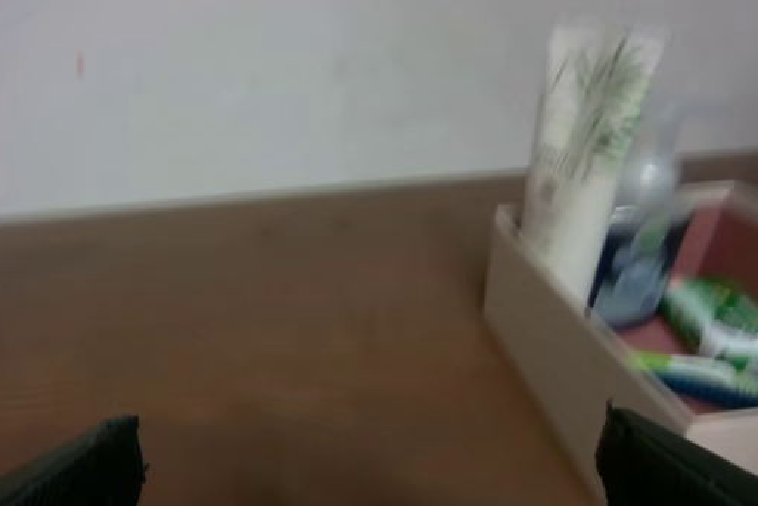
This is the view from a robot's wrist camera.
* **fingertip-to-green packet distance:** 322 mm
* **range to the white Pantene tube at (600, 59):** 238 mm
* **the white Pantene tube L-R distance from jaws:** 121 mm to the right
